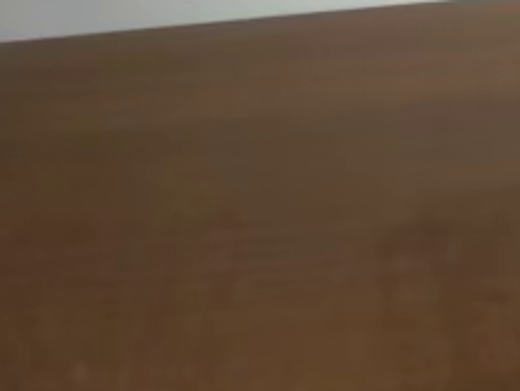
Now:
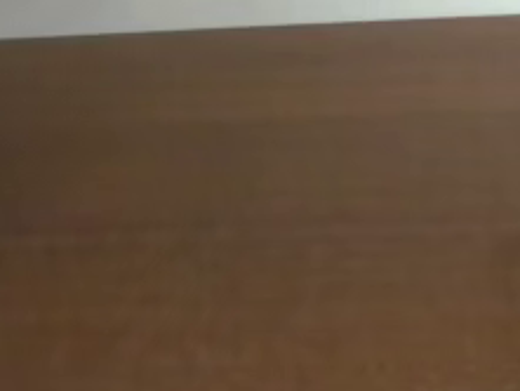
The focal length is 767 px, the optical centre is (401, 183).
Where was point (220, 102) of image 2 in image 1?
[96, 111]
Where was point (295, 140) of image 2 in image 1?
[174, 146]
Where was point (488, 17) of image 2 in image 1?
[370, 9]
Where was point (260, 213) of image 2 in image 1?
[138, 223]
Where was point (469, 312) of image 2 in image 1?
[349, 308]
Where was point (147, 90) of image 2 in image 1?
[18, 103]
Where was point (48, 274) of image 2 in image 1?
out of view
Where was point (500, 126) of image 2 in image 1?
[381, 118]
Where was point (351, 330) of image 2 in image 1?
[231, 337]
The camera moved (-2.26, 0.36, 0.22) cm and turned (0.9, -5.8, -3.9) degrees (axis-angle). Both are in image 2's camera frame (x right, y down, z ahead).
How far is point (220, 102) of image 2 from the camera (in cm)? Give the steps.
Match in image 1: (96, 111)
Lens distortion: small
Without the rotation = (96, 111) rotated by (-0.9, 5.8, 3.9) degrees = (188, 108)
Shift in x = 188 - 220 = -32 px
Pixels from centre = 188 - 401 = -213 px
Depth = (focal length * move right - pixels from centre * move ahead) / shift = (767 * (-2.26) - (-213) * 0.22) / (-32) = (-1733.42 - (-46.86)) / (-32) = -1686.56 / (-32) = 52.7 cm
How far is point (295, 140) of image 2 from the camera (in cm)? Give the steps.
Match in image 1: (174, 146)
Lens distortion: small
Without the rotation = (174, 146) rotated by (-0.9, 5.8, 3.9) degrees = (259, 146)
Shift in x = 259 - 295 = -36 px
Pixels from centre = 259 - 401 = -142 px
Depth = (focal length * move right - pixels from centre * move ahead) / shift = (767 * (-2.26) - (-142) * 0.22) / (-36) = (-1733.42 - (-31.24)) / (-36) = -1702.18 / (-36) = 47.3 cm
